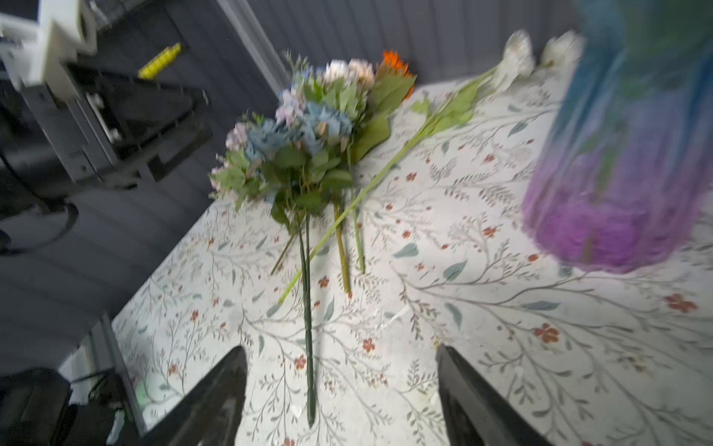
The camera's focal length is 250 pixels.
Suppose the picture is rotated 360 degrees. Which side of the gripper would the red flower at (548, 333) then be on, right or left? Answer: right
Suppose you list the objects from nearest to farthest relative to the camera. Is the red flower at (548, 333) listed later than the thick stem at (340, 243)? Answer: no
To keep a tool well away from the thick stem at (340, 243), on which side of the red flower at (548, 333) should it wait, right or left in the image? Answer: right
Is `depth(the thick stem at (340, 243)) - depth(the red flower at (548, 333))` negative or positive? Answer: positive
